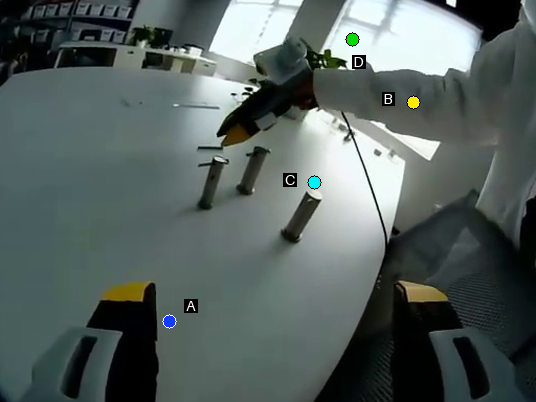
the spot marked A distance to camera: 13.5 cm
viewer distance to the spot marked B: 25.4 cm
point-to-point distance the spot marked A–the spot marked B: 39.1 cm
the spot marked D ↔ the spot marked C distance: 267.1 cm
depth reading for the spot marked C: 44.4 cm
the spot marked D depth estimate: 204.0 cm
